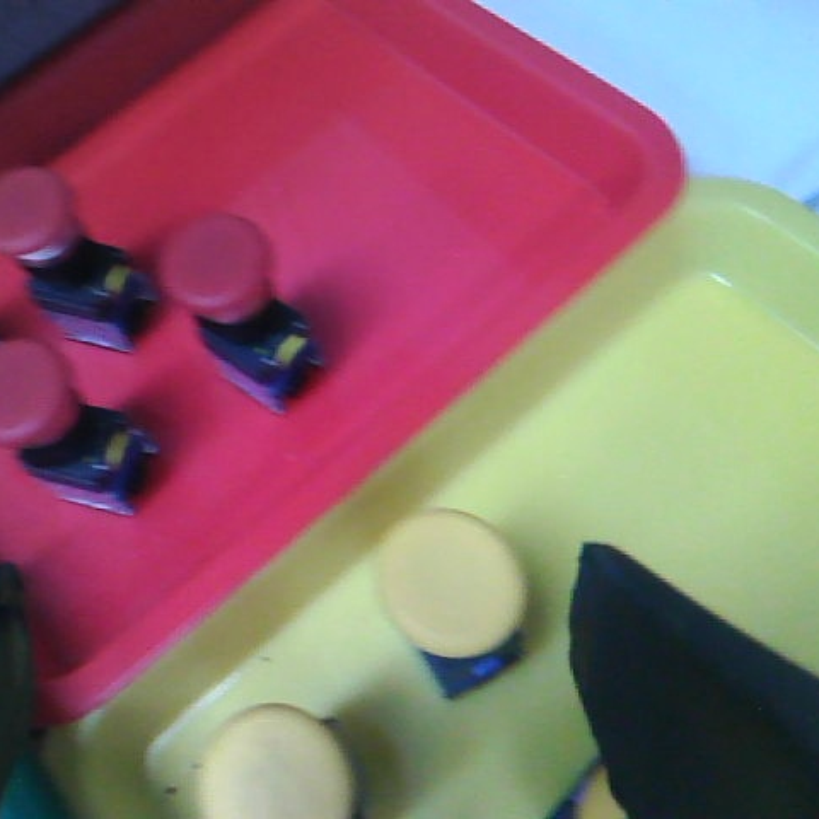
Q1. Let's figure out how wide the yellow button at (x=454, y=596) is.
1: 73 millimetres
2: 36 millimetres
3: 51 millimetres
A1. 2

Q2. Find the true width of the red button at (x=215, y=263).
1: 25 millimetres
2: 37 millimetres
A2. 2

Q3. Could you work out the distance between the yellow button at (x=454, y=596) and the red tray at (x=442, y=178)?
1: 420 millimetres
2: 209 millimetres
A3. 2

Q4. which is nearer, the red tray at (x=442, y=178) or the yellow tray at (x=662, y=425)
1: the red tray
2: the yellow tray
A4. 2

